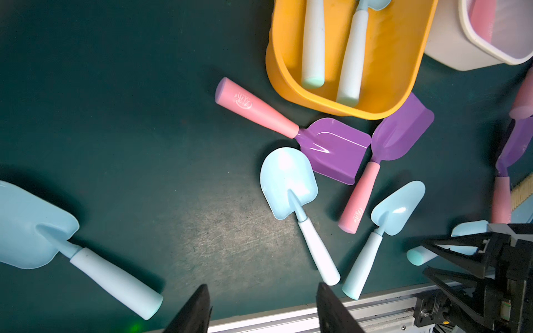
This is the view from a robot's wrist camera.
**The yellow box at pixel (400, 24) right of the gripper?**
yes

**Quick one: in the hand's frame, is the yellow box up or down from the tool line, and how far?**
0.136 meters up

**how far do I still have to push forward to be even with the yellow box**
about 0.205 meters

